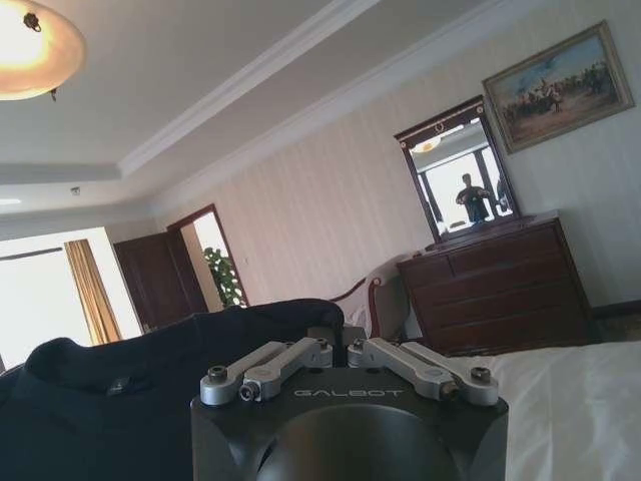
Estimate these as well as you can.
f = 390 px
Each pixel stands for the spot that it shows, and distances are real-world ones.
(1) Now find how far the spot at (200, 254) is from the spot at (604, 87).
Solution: 438.3 cm
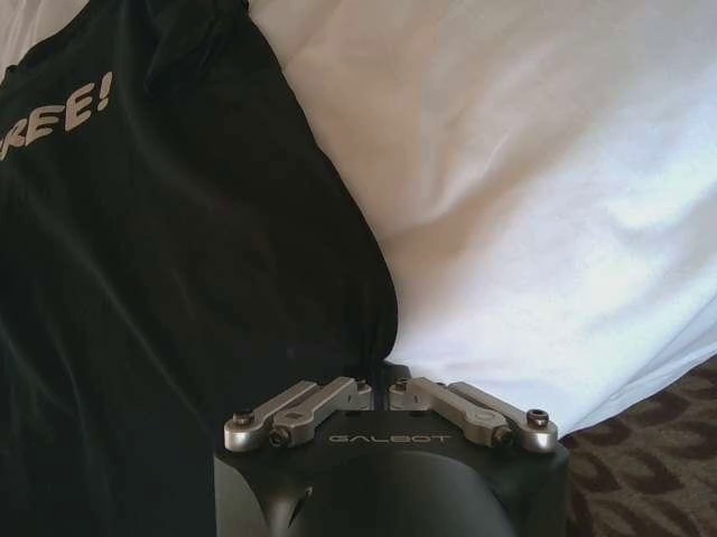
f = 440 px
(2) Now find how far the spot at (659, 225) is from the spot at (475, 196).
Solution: 7.9 cm
